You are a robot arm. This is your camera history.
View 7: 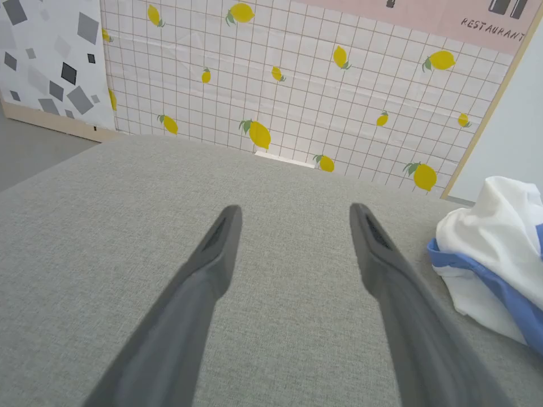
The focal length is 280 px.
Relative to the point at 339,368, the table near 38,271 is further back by 3.6 centimeters.
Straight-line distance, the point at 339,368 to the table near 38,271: 24.8 centimeters.
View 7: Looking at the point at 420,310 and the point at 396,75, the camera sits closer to the point at 420,310.
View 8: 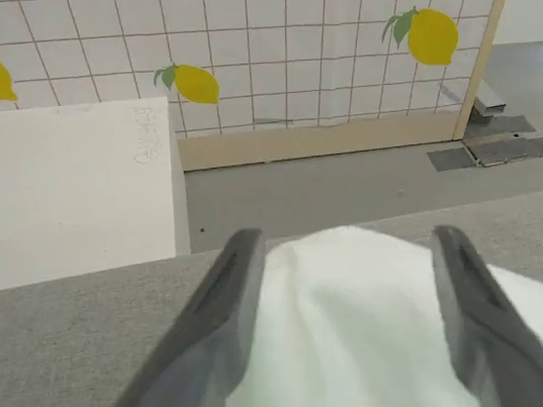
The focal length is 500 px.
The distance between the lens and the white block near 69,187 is 56.9 centimeters.
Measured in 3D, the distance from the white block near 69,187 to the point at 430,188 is 51.5 centimeters.
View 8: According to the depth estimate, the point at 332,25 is 64.8 centimeters from the camera.
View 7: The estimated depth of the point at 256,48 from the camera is 82.3 centimeters.
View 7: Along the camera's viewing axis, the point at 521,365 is 20.8 centimeters out.
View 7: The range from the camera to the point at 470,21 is 67.4 centimeters.
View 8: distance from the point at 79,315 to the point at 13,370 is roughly 3.0 centimeters
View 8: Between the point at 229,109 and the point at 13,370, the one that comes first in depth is the point at 13,370.
